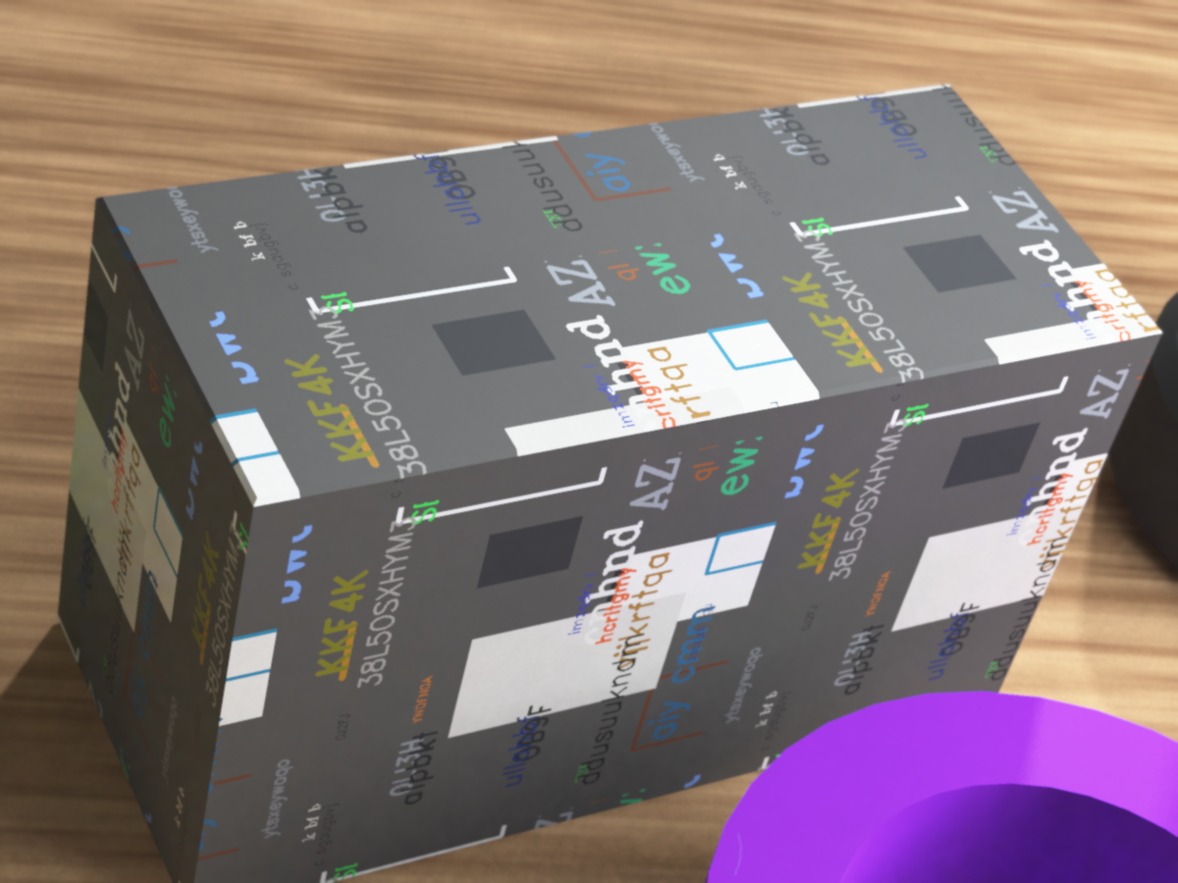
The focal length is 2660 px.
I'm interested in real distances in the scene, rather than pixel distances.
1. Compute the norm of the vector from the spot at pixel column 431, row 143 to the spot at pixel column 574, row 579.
210 mm
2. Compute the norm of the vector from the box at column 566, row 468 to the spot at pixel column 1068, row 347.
92 mm
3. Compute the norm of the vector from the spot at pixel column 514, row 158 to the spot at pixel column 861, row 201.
60 mm
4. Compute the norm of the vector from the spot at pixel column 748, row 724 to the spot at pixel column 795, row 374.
83 mm
